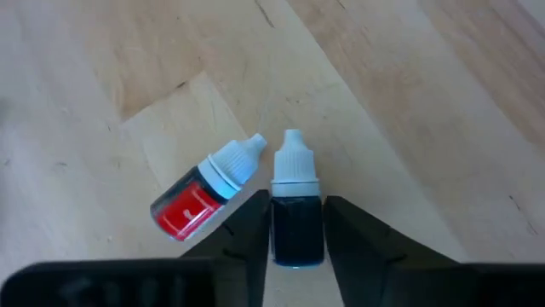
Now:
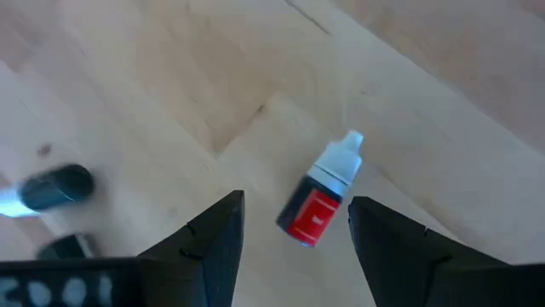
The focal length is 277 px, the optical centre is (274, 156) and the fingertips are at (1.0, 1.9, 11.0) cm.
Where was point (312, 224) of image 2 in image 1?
[182, 218]
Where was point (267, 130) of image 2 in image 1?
[182, 109]
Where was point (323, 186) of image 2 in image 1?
[206, 182]
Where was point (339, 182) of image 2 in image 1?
[224, 183]
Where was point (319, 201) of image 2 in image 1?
[196, 196]
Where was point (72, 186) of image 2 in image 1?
out of view
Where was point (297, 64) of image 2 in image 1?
[234, 49]
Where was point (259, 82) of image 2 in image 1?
[190, 56]
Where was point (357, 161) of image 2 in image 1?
[252, 166]
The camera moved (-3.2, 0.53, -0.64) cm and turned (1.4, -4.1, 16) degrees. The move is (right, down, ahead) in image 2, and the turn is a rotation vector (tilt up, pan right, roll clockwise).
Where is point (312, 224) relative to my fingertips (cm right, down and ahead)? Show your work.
Match in image 1: (182, 218)
Lens distortion: small
Corrected for the turn = (182, 218) rotated by (-1.4, 4.1, -16) degrees = (224, 244)
Parallax in x = 224 − 312 = -88 px
Pixels from centre = 224 − 274 = -50 px
Depth = (focal length × move right − pixels from centre × move ahead) ÷ parallax = (277 × (-3.2) − (-50) × (-0.64)) ÷ (-88) = (-886.4 − 32) ÷ (-88) = -918.4 ÷ (-88) = 10.4 cm
Right of the camera = (x − centre x) × depth ÷ focal length = (312 − 274) × 10.4 ÷ 277 = 1.4 cm
Down from the camera = (y − centre y) × depth ÷ focal length = (224 − 156) × 10.4 ÷ 277 = 2.6 cm
Offset = (right, down, depth) − fingertips = (1.4, 2.6, 10.4) − (1.0, 1.9, 11.0) = (0.4, 0.7, -0.6) cm
Between the fingers? yes
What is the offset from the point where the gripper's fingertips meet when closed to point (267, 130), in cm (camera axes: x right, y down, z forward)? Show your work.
Match in image 1: (182, 109)
Lens distortion: small
Corrected for the turn = (182, 109) rotated by (-1.4, 4.1, -16) degrees = (195, 141)
Parallax in x = 195 − 267 = -72 px
Pixels from centre = 195 − 274 = -79 px
Depth = (focal length × move right − pixels from centre × move ahead) ÷ parallax = (277 × (-3.2) − (-79) × (-0.64)) ÷ (-72) = (-886.4 − 50.56) ÷ (-72) = -936.96 ÷ (-72) = 13.0 cm
Right of the camera = (x − centre x) × depth ÷ focal length = (267 − 274) × 13.0 ÷ 277 = -0.3 cm
Down from the camera = (y − centre y) × depth ÷ focal length = (130 − 156) × 13.0 ÷ 277 = -1.2 cm
Offset = (right, down, depth) − fingertips = (-0.3, -1.2, 13.0) − (1.0, 1.9, 11.0) = (-1.3, -3.1, 2.0) cm
Between the fingers? no
